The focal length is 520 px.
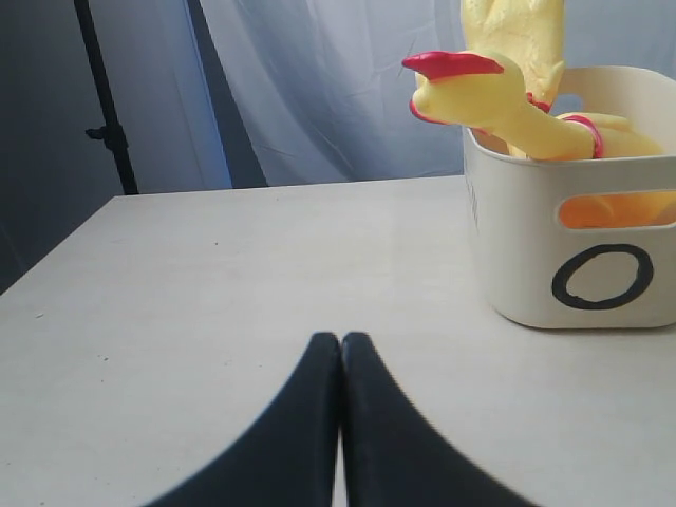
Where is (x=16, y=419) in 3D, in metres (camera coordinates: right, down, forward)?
(-0.232, 0.138, 0.381)

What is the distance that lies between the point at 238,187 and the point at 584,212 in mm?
779

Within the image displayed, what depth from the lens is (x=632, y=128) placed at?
372 mm

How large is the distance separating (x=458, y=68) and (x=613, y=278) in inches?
8.34

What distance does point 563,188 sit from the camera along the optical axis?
333 millimetres

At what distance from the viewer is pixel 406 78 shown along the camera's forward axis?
0.77 metres

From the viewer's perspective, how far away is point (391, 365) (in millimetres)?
388

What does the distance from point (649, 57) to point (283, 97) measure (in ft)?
1.76

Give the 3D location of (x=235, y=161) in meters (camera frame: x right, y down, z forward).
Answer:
(-0.198, -0.135, 1.018)

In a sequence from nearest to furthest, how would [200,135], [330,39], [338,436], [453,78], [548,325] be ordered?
[338,436]
[453,78]
[548,325]
[330,39]
[200,135]

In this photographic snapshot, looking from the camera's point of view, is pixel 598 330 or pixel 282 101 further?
pixel 282 101

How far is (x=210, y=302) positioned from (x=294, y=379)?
16.15 inches

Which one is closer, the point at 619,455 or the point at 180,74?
the point at 619,455

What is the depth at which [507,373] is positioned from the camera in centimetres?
37.0

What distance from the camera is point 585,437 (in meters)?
0.32

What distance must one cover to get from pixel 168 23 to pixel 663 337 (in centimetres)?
83.6

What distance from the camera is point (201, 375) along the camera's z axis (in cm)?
40.2

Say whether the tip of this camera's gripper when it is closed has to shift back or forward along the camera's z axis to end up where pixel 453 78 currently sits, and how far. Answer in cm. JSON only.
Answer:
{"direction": "forward", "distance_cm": 12.7}

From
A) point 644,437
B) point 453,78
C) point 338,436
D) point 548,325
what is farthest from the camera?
point 548,325

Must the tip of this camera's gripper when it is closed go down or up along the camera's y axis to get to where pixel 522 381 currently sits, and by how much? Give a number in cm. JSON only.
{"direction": "down", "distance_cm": 7.3}

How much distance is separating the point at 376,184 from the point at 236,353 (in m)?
0.34

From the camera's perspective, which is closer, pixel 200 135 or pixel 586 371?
pixel 586 371

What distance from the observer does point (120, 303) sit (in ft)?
1.64

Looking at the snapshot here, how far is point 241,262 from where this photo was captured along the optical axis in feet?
1.79

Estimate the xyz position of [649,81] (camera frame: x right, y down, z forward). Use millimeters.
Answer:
(283, -134, 476)

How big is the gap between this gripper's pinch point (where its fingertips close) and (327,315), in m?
0.33

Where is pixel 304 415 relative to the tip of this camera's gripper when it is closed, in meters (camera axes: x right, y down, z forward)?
(-0.007, -0.003, -0.039)
